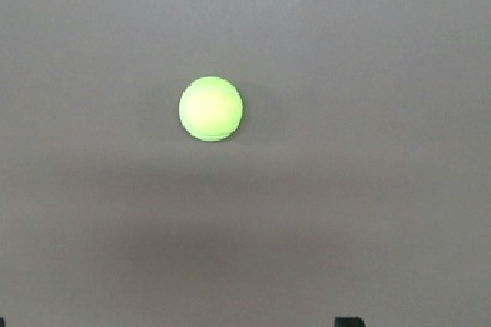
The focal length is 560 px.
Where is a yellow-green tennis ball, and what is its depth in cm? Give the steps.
Location: (211, 108)
Endpoints: (211, 76), (211, 141)
Span in pixels = 141 − 76 = 65 px
True span ≈ 6.6 cm
Depth = focal length × true span ÷ span in pixels = 560 × 6.6 ÷ 65 = 56.9 cm
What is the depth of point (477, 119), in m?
0.59
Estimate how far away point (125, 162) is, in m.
0.62
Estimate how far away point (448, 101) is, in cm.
58.6
